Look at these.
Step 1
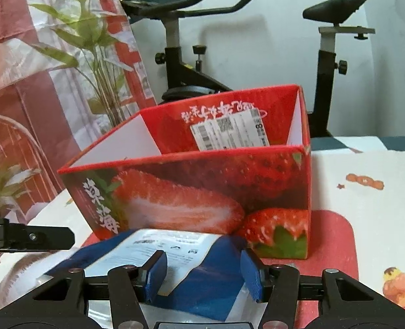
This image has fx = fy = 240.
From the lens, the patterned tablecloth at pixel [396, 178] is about 282 mm away.
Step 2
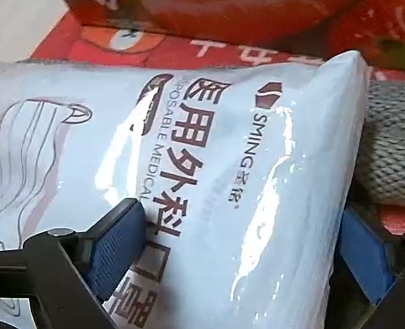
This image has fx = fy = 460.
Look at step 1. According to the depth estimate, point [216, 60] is 1138 mm from the camera.
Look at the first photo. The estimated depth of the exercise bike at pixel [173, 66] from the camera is 939 mm.
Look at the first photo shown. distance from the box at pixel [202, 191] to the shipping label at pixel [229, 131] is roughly 222 mm
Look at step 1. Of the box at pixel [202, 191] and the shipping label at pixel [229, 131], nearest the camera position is the box.
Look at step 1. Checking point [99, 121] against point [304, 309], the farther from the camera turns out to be point [99, 121].
